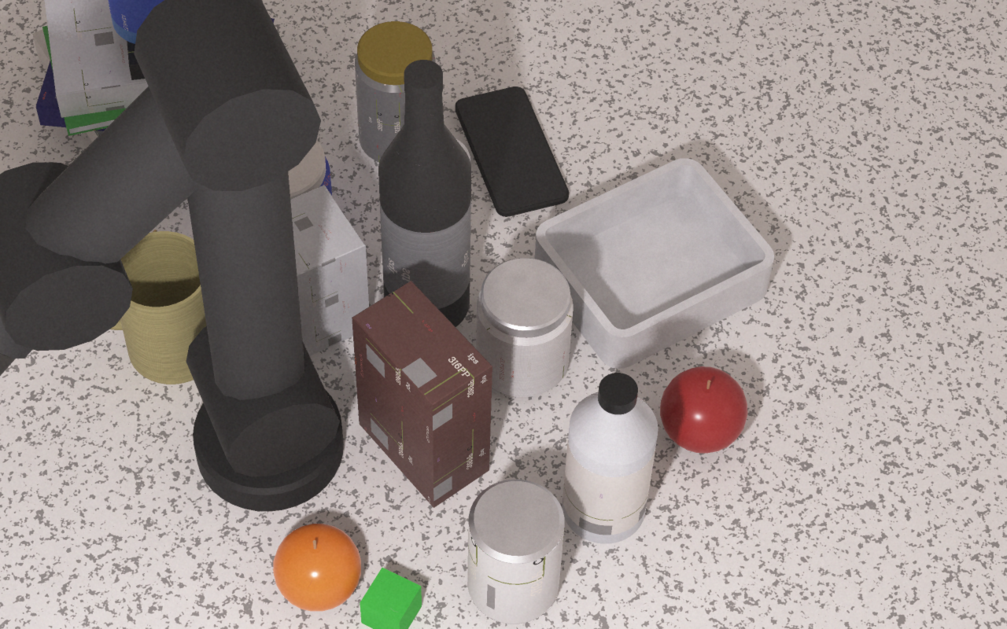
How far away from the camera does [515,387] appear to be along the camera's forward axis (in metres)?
1.735

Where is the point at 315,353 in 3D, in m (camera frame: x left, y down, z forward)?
(0.164, 0.034, 1.774)

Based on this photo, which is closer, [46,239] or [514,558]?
[46,239]

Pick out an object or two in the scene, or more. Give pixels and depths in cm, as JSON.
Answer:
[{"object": "can", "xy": [514, 550], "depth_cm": 154.3}, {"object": "cube", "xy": [390, 601], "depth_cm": 159.8}]

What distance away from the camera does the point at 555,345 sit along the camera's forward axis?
1.698 metres

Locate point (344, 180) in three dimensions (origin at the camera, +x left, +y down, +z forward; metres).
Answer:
(0.147, -0.125, 1.888)

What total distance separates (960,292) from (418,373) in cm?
54.5

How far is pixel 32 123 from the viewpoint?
1.919 meters

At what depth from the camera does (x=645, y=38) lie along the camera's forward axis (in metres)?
1.998

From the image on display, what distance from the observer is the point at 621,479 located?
158.9 cm

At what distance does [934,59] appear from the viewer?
199.1cm

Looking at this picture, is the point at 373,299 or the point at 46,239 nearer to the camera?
the point at 46,239

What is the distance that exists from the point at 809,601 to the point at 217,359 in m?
0.515

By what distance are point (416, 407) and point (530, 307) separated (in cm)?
15.0

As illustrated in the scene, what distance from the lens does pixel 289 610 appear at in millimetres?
1631

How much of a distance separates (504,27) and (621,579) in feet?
2.022

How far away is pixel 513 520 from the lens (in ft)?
5.110

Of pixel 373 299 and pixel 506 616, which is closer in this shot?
pixel 506 616
